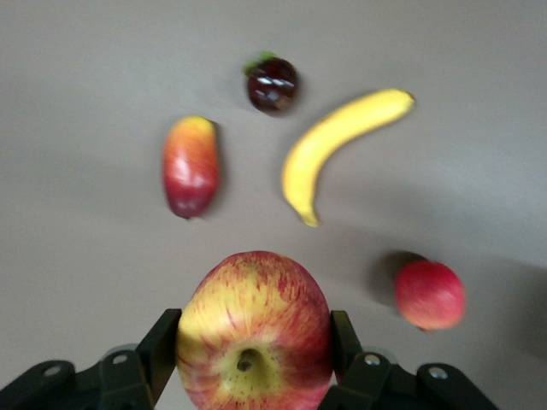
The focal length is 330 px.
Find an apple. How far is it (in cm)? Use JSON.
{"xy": [253, 333], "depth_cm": 12.8}
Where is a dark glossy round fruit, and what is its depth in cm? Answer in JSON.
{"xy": [272, 80], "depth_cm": 35.3}
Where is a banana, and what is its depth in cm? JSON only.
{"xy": [382, 107], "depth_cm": 36.2}
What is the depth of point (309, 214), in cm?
41.1
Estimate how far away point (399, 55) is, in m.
0.385
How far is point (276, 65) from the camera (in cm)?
35.1
